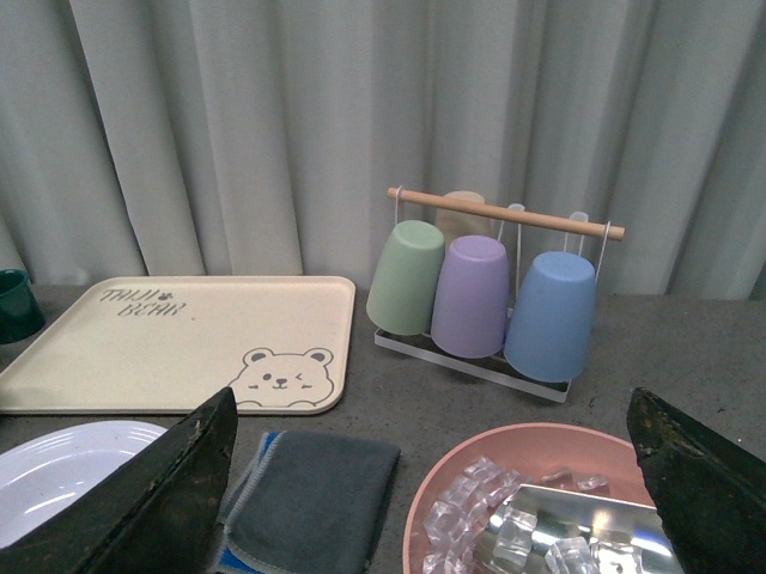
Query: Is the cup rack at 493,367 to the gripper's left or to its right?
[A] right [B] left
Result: A
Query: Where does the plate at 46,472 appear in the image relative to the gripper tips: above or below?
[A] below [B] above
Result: A
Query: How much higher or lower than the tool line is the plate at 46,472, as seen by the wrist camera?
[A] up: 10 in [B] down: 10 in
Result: B
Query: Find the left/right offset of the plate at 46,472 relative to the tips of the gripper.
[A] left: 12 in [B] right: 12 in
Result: A
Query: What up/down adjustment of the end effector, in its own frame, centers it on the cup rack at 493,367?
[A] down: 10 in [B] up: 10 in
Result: A
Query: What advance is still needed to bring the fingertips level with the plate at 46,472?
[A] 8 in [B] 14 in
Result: A
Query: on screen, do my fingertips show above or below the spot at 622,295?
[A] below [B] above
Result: A
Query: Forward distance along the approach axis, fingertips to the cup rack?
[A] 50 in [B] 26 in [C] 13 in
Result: C
